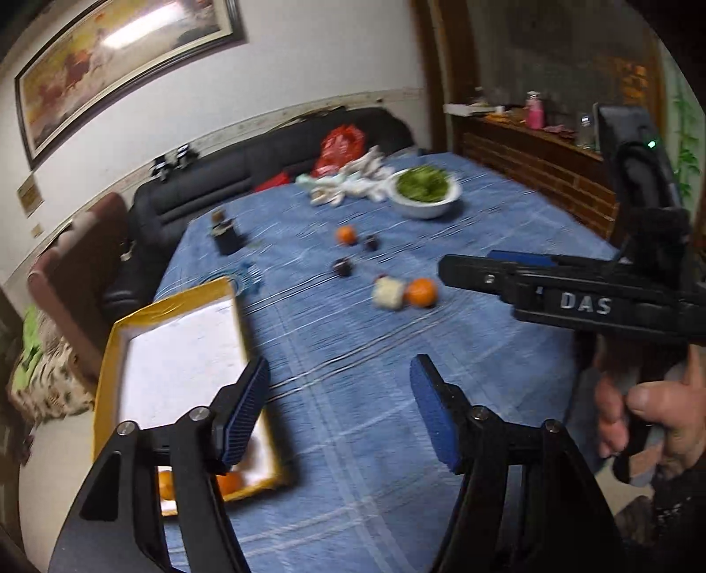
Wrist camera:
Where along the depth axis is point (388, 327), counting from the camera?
0.323 m.

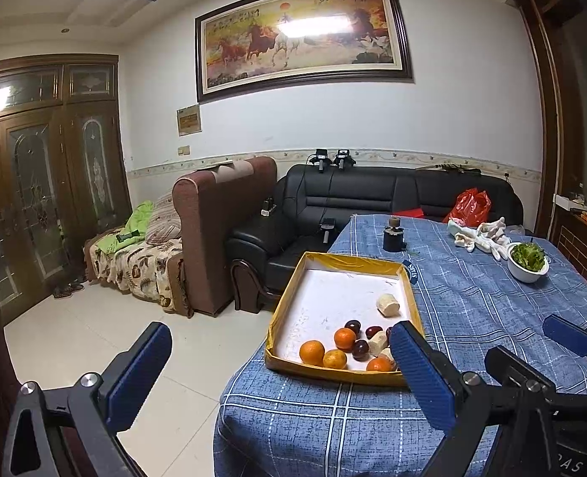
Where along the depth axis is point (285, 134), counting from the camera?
2.043 m.

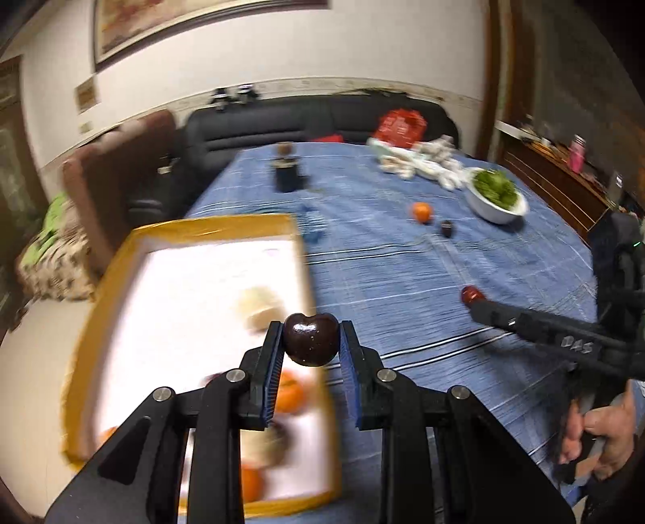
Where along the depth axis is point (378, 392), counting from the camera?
0.070 m.

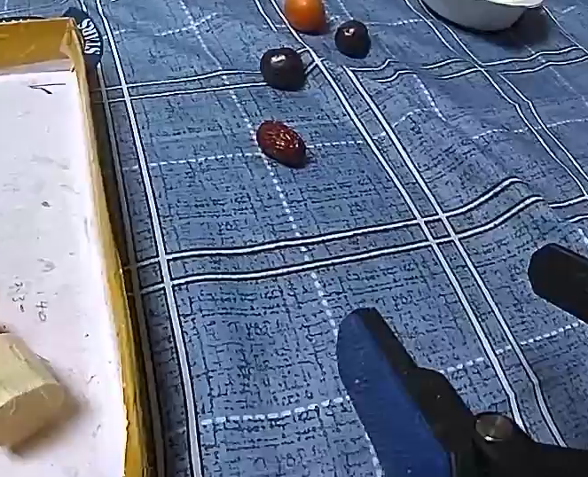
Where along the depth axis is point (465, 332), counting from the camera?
0.250 m.

